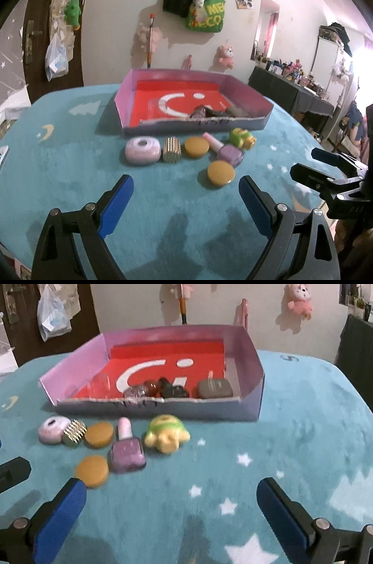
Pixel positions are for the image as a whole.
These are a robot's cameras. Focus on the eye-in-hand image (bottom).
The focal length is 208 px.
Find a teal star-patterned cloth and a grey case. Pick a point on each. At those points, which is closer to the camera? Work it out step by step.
Teal star-patterned cloth: at (305, 442), depth ~ 21.0 cm
Grey case: at (214, 388), depth ~ 28.1 cm
Comparison: 21.0 < 28.1
Answer: teal star-patterned cloth
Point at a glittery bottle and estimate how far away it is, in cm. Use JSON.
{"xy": [136, 391], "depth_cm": 28.4}
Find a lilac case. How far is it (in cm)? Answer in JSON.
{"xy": [53, 429], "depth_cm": 24.8}
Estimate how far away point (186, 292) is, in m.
1.056
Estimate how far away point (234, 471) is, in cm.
19.7
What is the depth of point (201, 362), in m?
0.387
